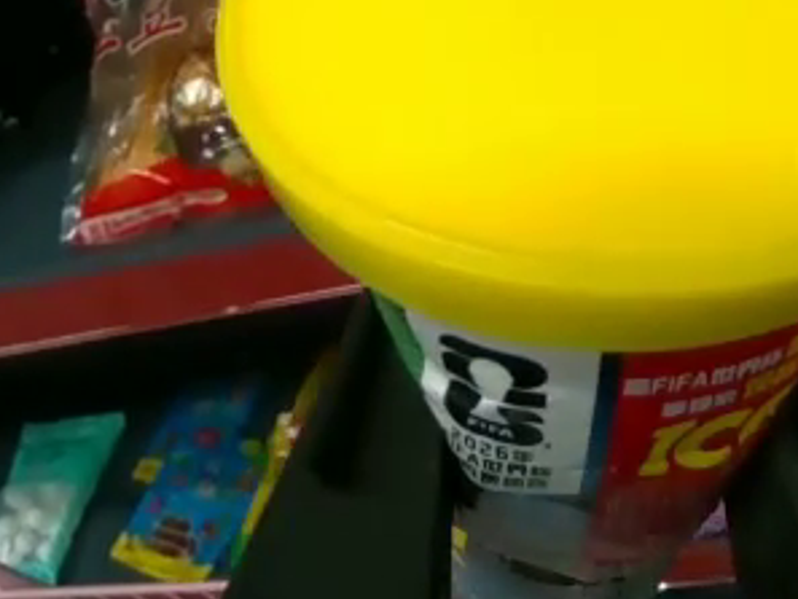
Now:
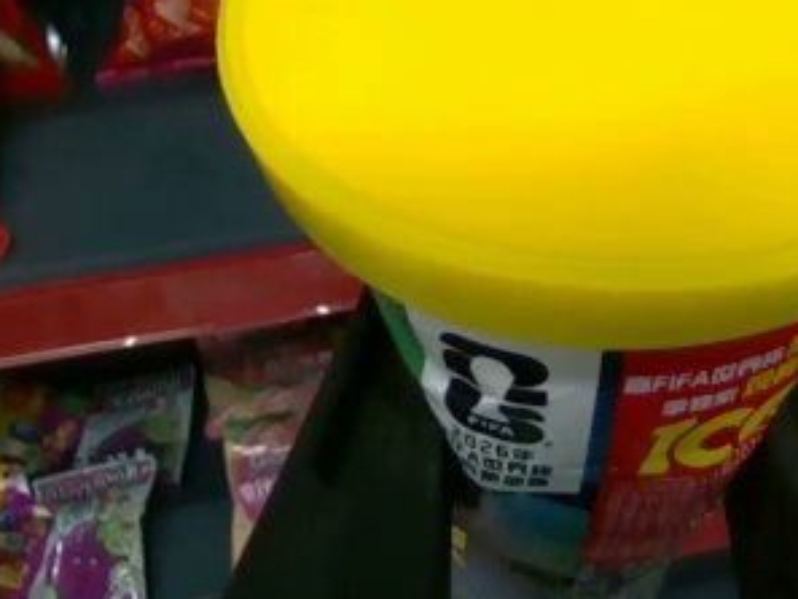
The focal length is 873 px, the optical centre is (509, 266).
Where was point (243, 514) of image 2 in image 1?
hidden
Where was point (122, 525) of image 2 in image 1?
hidden
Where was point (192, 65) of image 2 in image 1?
hidden
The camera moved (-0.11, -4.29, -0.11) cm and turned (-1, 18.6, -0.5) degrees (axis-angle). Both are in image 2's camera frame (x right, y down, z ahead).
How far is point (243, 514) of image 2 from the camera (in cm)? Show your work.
In image 1: hidden, so can't triangulate
Depth ≈ 78.3 cm
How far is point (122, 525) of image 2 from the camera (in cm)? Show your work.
In image 1: hidden, so can't triangulate
Depth ≈ 75.5 cm
